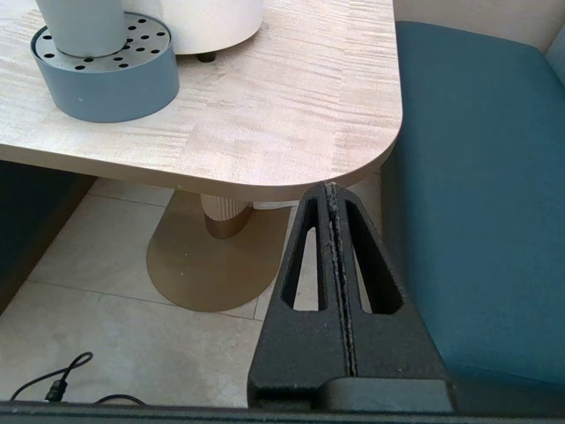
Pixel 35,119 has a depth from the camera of 35 centimetres.
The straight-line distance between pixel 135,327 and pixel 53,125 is 71 centimetres.
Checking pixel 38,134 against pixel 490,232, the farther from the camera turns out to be pixel 490,232.
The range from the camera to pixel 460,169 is 81 centimetres.
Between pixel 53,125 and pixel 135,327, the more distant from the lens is pixel 135,327.
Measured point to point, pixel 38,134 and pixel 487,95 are 105 centimetres apart.
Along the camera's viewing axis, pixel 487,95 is 101 centimetres out.
